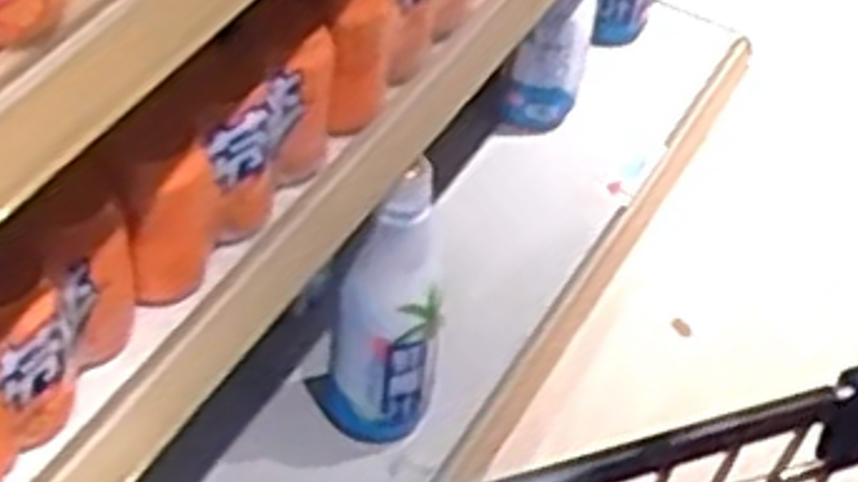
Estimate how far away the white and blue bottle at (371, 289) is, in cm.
115.3
